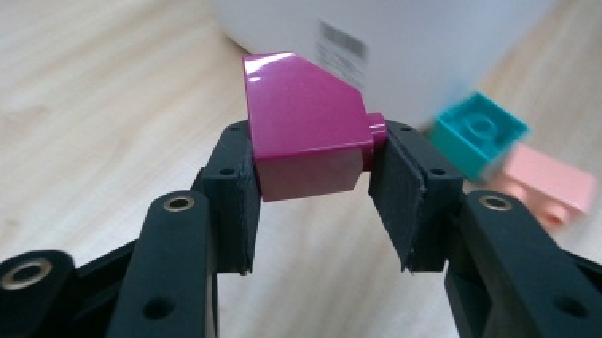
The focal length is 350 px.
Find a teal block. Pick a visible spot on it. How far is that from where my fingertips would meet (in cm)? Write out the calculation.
Where the fingertips would meet: pixel (311, 146), depth ~ 10.8 cm
Teal block: pixel (478, 133), depth ~ 17.5 cm
Ahead = object depth - fingertip depth = 17.5 - 10.8 = 6.7 cm
Right of the fingertips ~ 8.8 cm
Down from the fingertips ~ -1.0 cm
Straight-line distance = sqrt(ahead**2 + right**2 + down**2) = sqrt(6.7**2 + 8.8**2 + (-1.0)**2) = 11.1 cm
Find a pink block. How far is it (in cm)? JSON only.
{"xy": [553, 190], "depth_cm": 13.7}
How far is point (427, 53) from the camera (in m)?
0.132
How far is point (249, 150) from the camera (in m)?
0.090
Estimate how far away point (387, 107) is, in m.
0.164
